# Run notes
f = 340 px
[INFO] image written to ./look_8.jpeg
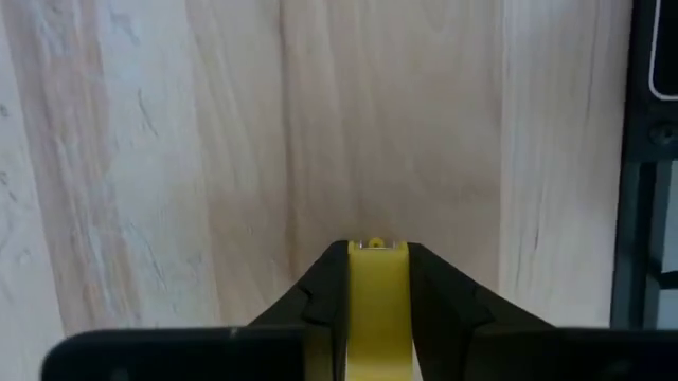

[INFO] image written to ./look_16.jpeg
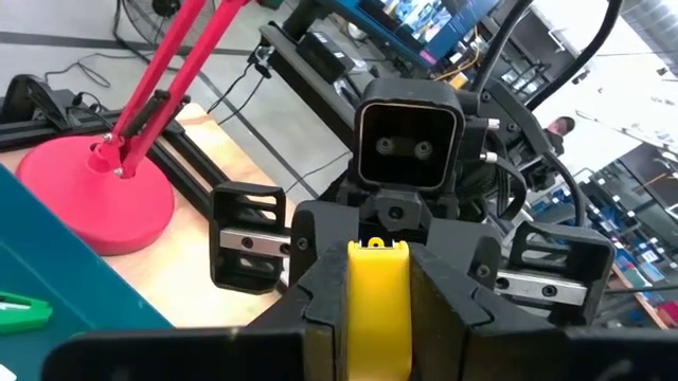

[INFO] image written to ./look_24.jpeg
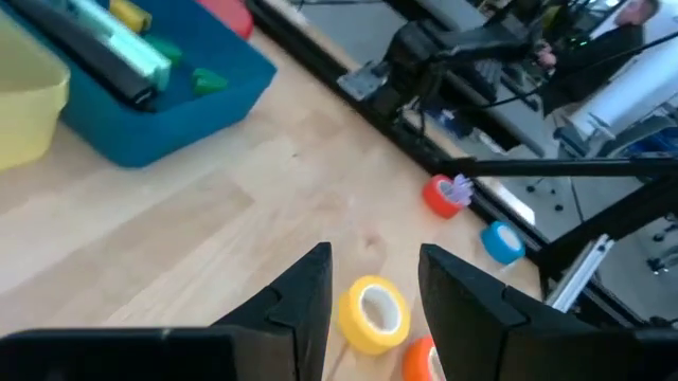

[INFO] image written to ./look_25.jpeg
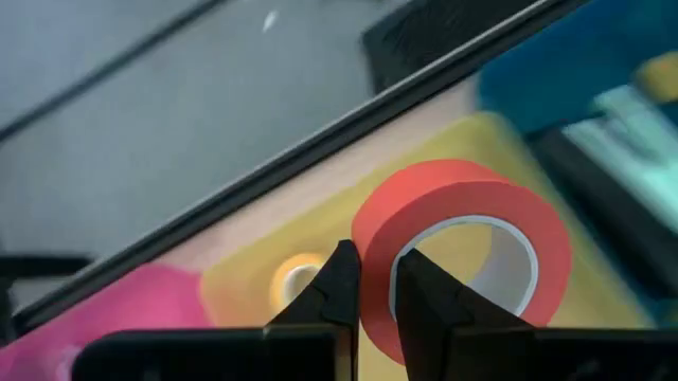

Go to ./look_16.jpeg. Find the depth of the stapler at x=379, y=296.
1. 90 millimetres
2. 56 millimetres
1
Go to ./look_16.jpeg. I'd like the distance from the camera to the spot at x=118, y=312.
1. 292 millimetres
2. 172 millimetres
1
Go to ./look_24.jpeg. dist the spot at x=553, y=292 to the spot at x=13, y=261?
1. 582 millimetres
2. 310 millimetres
1
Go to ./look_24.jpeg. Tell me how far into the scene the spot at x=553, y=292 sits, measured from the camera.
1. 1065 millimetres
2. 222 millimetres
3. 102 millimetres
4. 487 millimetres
4
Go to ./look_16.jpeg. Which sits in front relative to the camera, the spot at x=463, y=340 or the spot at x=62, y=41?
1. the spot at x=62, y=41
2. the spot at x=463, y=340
2
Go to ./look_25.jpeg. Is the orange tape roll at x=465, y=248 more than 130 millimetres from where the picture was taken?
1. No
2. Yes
2
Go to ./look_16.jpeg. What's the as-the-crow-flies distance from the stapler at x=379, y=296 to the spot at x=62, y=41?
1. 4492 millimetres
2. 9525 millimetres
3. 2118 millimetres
3
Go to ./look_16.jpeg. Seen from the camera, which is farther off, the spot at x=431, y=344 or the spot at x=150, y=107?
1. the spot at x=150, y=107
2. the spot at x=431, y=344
1
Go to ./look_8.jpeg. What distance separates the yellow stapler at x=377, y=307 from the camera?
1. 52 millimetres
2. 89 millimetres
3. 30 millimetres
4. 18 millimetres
2
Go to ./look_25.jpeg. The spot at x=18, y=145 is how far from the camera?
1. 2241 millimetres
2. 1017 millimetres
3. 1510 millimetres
3
